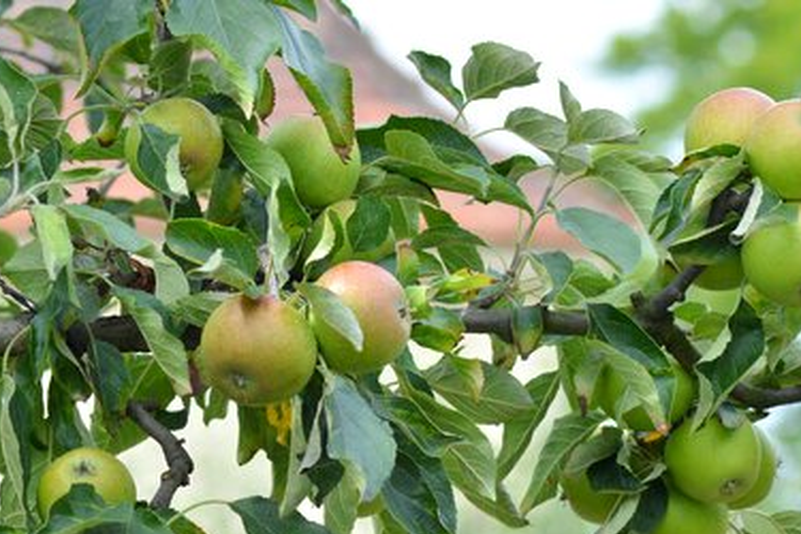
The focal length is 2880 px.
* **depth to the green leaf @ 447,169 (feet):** 5
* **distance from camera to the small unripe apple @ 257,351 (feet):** 4
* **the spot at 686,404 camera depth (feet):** 5
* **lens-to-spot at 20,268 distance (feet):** 5
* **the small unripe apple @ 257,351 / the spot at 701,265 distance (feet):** 1
